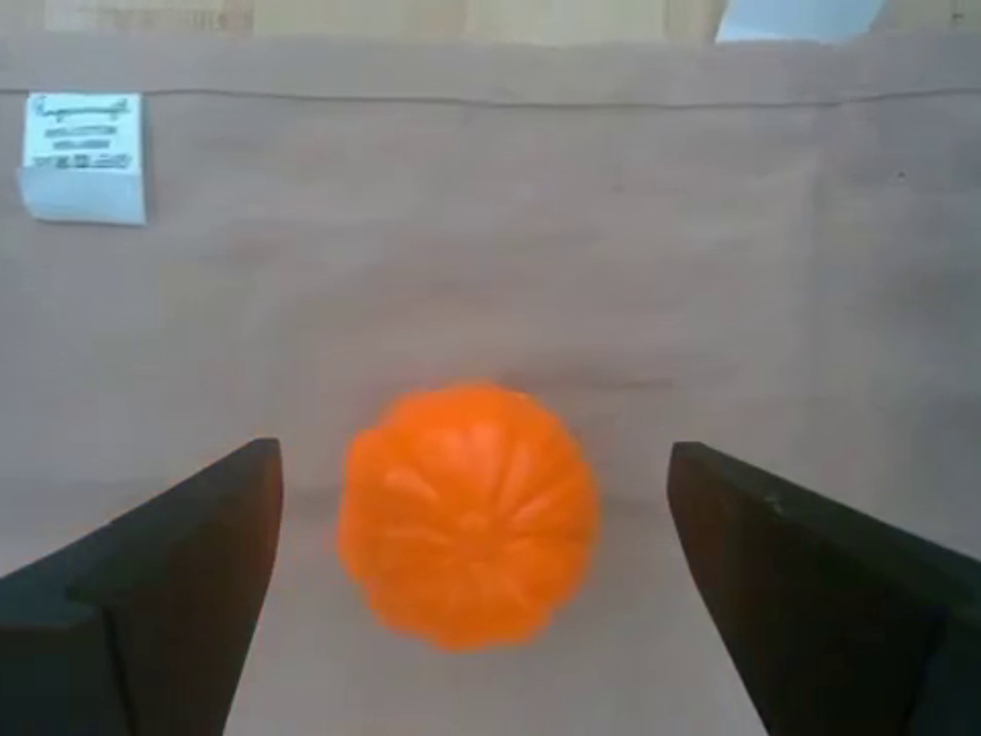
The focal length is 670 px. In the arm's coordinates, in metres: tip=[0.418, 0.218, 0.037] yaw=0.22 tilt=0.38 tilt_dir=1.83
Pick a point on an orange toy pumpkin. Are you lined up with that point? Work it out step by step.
Orange toy pumpkin: at (469, 510)
Where the gripper would land: (487, 476)
Offset right in the image ≈ -0.003 m
Offset up in the image ≈ -0.005 m
Image right, in the arm's axes = (cos(yaw), sin(yaw)) = (cos(0.22), sin(0.22)) = (0.976, 0.218)
Image up, in the arm's axes = (-sin(yaw), cos(yaw)) = (-0.218, 0.976)
Move = offset right * image right + offset up * image up = -0.003 * (0.976, 0.218) + (-0.005) * (-0.218, 0.976) = (-0.002, -0.006) m
Goal = tip + move = (0.418, 0.218) + (-0.002, -0.006) = (0.416, 0.212) m
Distance to move = sqrt((-0.002)^2 + (-0.006)^2) = 0.006 m
Lined up (within 0.02 m)? 0.006 < 0.02, so yes
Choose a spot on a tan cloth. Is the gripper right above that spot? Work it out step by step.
Tan cloth: at (385, 244)
Where the gripper would land: (487, 476)
Offset right in the image ≈ -0.020 m
Offset up in the image ≈ 0.047 m
Image right, in the arm's axes = (cos(yaw), sin(yaw)) = (cos(0.22), sin(0.22)) = (0.976, 0.218)
Image up, in the arm's axes = (-sin(yaw), cos(yaw)) = (-0.218, 0.976)
Move = offset right * image right + offset up * image up = -0.020 * (0.976, 0.218) + 0.047 * (-0.218, 0.976) = (-0.030, 0.042) m
Goal = tip + move = (0.418, 0.218) + (-0.030, 0.042) = (0.388, 0.260) m
Distance to move = sqrt((-0.030)^2 + 0.042^2) = 0.052 m
Lined up (within 0.02 m)? 0.052 >= 0.02, so no
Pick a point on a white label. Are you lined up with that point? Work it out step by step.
White label: at (82, 156)
Where the gripper would land: (487, 476)
Offset right in the image ≈ -0.086 m
Offset up in the image ≈ 0.065 m
Image right, in the arm's axes = (cos(yaw), sin(yaw)) = (cos(0.22), sin(0.22)) = (0.976, 0.218)
Image up, in the arm's axes = (-sin(yaw), cos(yaw)) = (-0.218, 0.976)
Move = offset right * image right + offset up * image up = -0.086 * (0.976, 0.218) + 0.065 * (-0.218, 0.976) = (-0.098, 0.045) m
Goal = tip + move = (0.418, 0.218) + (-0.098, 0.045) = (0.320, 0.263) m
Distance to move = sqrt((-0.098)^2 + 0.045^2) = 0.108 m
Lined up (within 0.02 m)? 0.108 >= 0.02, so no
